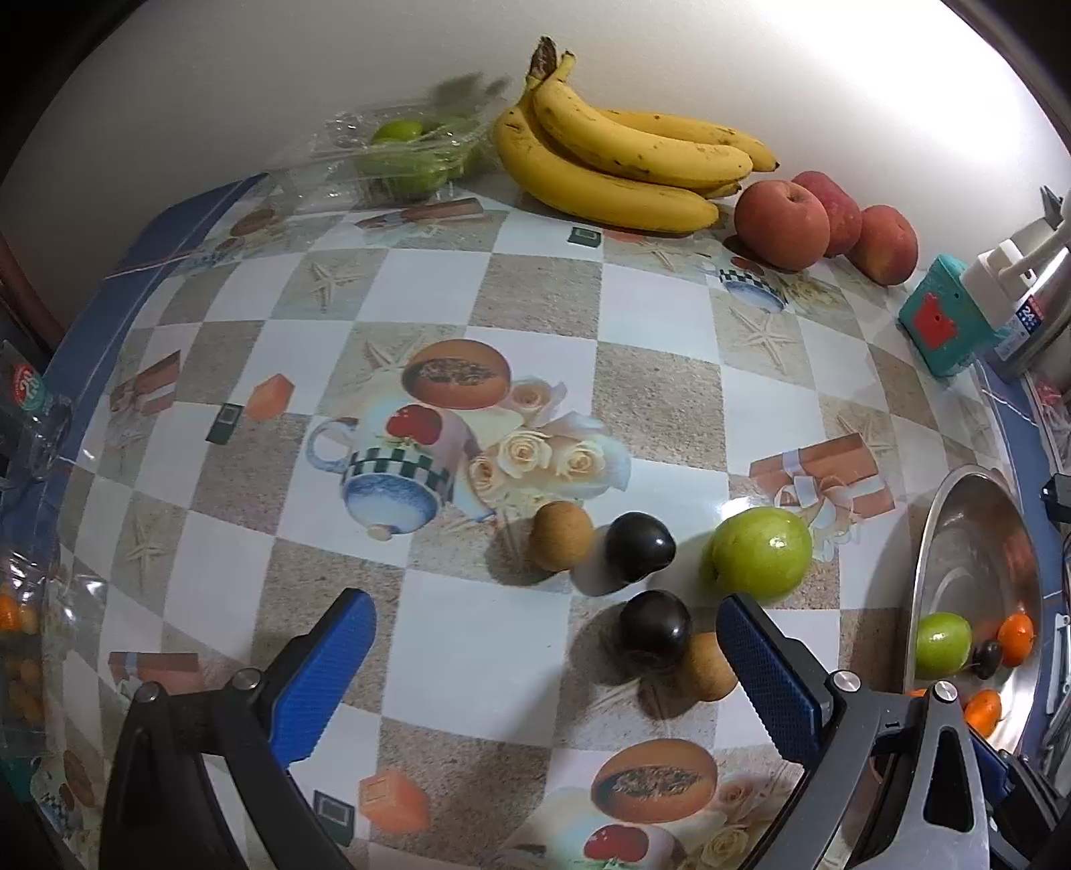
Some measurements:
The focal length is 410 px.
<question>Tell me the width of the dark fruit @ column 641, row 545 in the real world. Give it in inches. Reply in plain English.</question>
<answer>The dark fruit @ column 641, row 545 has a width of 1.0 in.</answer>
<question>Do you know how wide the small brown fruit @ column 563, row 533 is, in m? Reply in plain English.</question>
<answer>A gripper closing on the small brown fruit @ column 563, row 533 needs an opening of about 0.021 m.</answer>
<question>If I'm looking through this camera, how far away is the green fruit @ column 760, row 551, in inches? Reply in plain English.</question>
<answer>Seen from the camera, the green fruit @ column 760, row 551 lies at a depth of 5.1 in.</answer>
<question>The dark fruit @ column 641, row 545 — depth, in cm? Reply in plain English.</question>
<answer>The dark fruit @ column 641, row 545 lies at roughly 14.4 cm from the camera.</answer>
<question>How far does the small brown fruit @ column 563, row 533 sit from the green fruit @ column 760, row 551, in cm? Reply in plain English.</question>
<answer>The actual distance between the green fruit @ column 760, row 551 and the small brown fruit @ column 563, row 533 is close to 7.1 cm.</answer>
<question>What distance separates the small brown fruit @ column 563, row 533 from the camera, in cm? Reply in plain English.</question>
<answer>Along the camera's viewing axis, the small brown fruit @ column 563, row 533 is 14.2 cm out.</answer>
